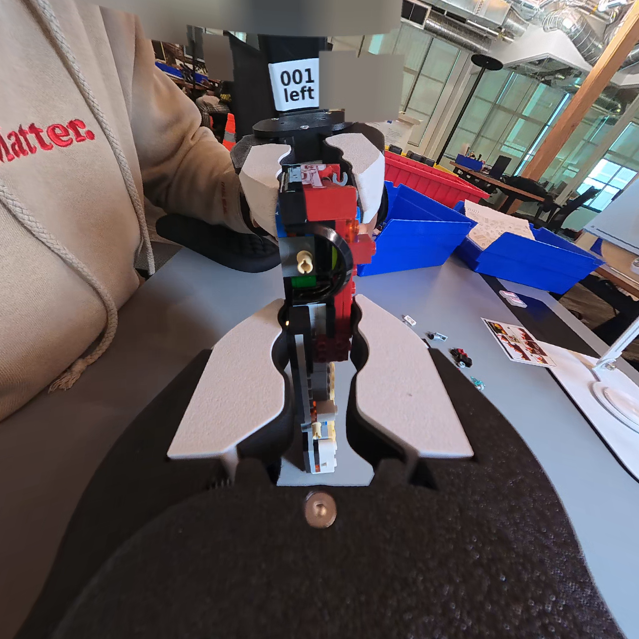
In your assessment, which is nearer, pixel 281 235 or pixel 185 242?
pixel 281 235

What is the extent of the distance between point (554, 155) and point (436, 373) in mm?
5177

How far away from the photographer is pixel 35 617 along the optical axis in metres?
0.041

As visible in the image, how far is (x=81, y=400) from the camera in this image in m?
0.182

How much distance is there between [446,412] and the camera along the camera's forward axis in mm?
72

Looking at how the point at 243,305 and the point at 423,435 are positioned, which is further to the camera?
the point at 243,305

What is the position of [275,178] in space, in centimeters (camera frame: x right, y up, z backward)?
(-2.2, 6.9, -13.4)

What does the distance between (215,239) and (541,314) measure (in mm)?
610

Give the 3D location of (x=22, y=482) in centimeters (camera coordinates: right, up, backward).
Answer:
(-15.6, -8.6, -14.4)

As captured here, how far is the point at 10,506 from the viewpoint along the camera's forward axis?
136 millimetres

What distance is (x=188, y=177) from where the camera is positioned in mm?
334

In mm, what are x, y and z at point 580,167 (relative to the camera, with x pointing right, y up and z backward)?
(4538, 2653, -4719)

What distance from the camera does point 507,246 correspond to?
0.575 m

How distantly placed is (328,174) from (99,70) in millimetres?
230

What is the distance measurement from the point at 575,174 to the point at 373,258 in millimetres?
6629

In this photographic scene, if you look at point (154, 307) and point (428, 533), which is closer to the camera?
point (428, 533)

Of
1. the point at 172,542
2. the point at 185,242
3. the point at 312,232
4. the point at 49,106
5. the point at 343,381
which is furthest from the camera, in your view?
the point at 185,242

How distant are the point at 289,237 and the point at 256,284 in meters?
0.258

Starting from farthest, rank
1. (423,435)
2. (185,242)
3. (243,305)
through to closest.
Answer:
(185,242), (243,305), (423,435)

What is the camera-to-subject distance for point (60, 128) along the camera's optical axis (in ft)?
0.553

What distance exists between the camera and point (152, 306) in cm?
26.4

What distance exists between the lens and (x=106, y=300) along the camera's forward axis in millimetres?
209

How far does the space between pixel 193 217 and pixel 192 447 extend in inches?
15.07
